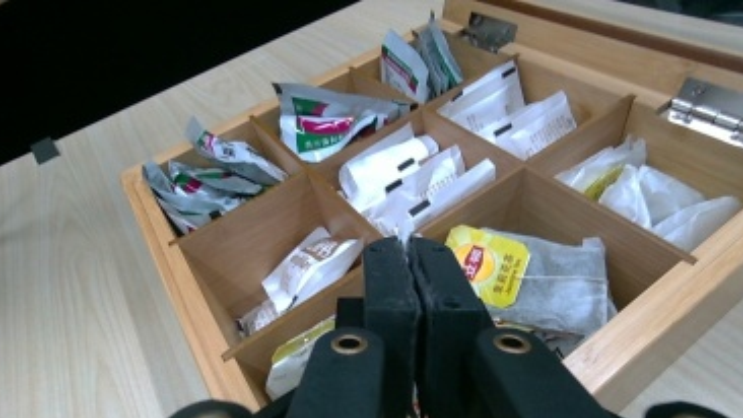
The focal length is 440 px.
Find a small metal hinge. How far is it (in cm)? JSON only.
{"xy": [731, 116], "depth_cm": 18.4}
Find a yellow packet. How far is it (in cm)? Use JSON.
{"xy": [492, 256], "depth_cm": 17.0}
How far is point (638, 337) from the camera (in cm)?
12.7
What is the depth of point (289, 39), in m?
0.512
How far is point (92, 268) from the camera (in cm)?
30.5
